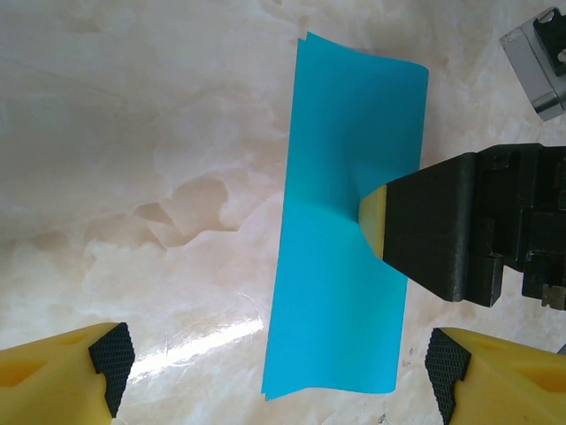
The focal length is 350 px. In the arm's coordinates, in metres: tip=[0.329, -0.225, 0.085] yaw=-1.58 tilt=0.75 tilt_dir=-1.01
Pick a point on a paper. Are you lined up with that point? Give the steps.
Paper: pixel (358, 102)
Spot straight below the gripper: (178, 284)
Error right in the image ~ 0.110 m
Error up in the image ~ 0.092 m
Image right, in the arm's axes = (cos(yaw), sin(yaw)) = (cos(-1.58), sin(-1.58)) = (-0.009, -1.000)
Image up, in the arm's axes = (-sin(yaw), cos(yaw)) = (1.000, -0.009)
Move = error right * image right + error up * image up = 0.110 * (-0.009, -1.000) + 0.092 * (1.000, -0.009) = (0.091, -0.111) m
Goal = tip + move = (0.329, -0.225) + (0.091, -0.111) = (0.420, -0.336) m
Distance to move = sqrt(0.091**2 + (-0.111)**2) = 0.144 m
Lined up (within 0.02 m)? 0.144 >= 0.02, so no
